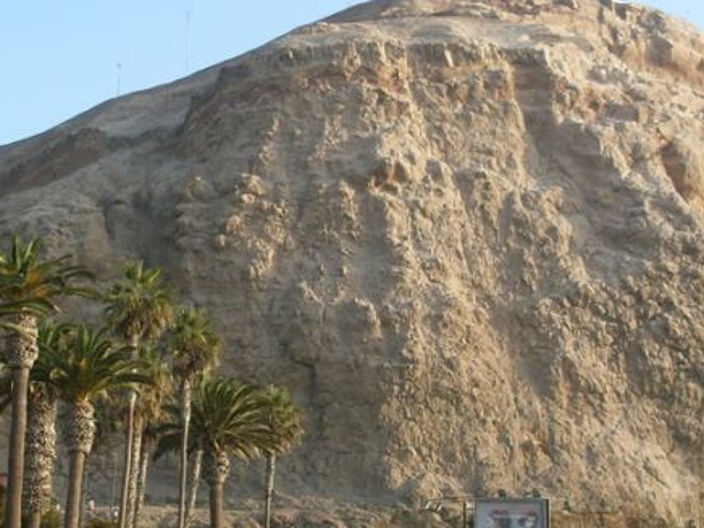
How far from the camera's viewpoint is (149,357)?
181 feet

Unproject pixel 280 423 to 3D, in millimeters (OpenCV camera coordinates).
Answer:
(-3295, 7327, 63125)

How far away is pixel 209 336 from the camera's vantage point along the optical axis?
5345cm

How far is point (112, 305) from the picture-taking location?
2165 inches

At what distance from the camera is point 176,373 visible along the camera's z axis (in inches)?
2149

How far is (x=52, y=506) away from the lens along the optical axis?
73.9 metres

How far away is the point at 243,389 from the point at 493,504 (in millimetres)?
16462

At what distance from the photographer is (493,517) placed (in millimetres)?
66184

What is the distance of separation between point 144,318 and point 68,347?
8.46 metres

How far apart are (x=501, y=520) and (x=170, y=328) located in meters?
20.7

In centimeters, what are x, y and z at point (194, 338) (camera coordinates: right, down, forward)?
(-597, 282, 5228)

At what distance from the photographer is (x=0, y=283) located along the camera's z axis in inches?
1420

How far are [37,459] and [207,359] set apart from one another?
10877 millimetres

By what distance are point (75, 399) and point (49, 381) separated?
1743 millimetres

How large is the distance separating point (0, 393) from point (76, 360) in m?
8.09

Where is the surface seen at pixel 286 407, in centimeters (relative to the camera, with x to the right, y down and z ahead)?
(-309, 679, 6507)

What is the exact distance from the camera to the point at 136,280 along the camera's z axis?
171ft

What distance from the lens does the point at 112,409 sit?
192 feet
